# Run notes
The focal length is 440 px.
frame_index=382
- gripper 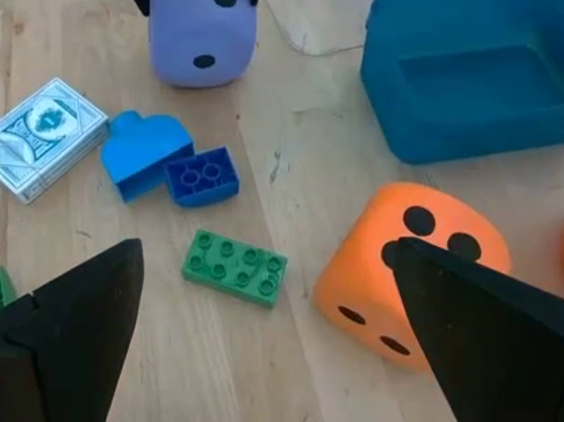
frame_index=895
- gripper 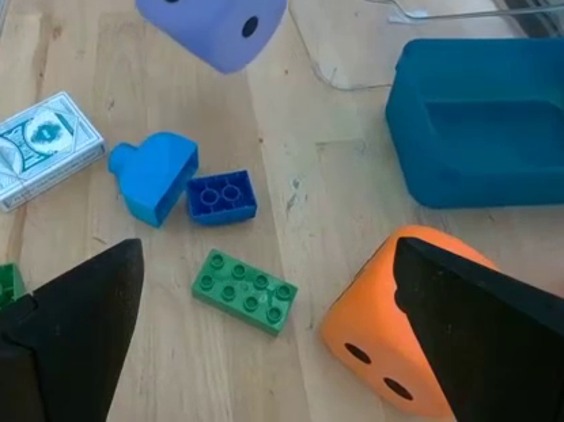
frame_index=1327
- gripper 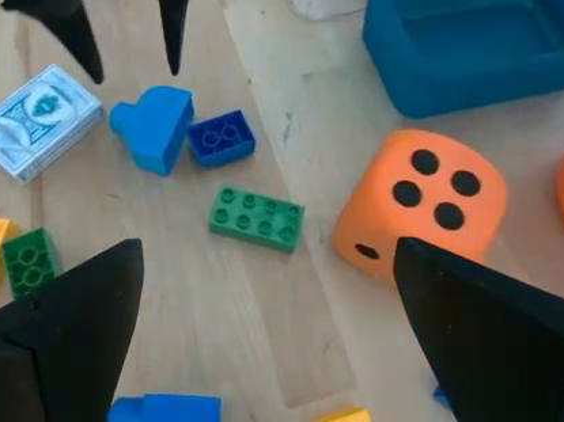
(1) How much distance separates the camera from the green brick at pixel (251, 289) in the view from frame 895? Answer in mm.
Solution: 287
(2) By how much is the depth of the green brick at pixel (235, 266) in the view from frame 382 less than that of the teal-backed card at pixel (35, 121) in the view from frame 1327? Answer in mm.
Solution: 70
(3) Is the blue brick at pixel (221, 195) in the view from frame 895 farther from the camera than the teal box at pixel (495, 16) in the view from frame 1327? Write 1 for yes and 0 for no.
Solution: 0
